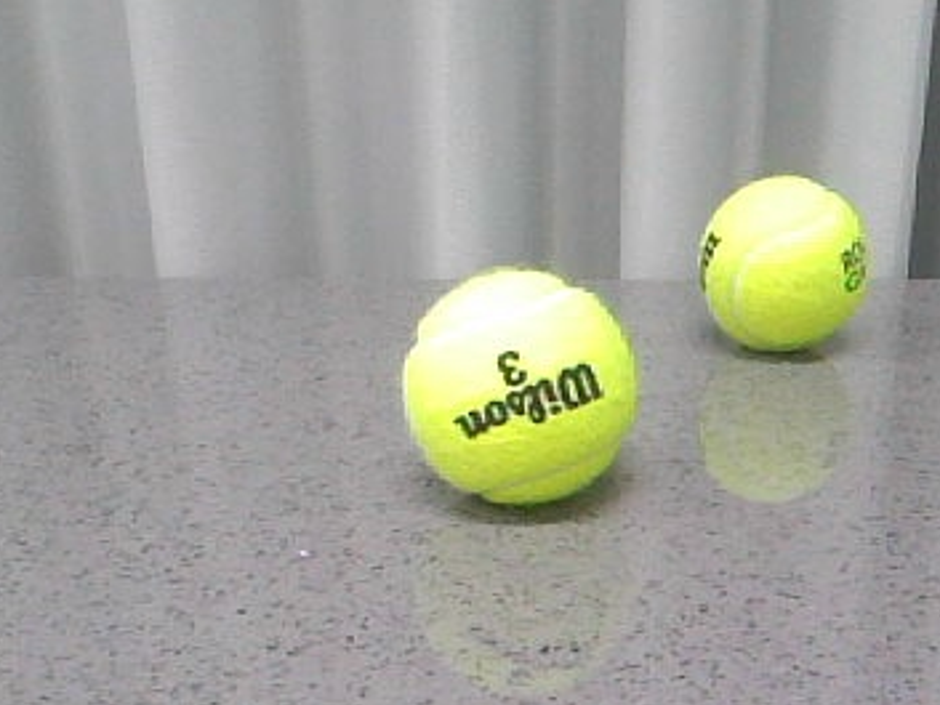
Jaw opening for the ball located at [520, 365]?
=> 6.4 centimeters
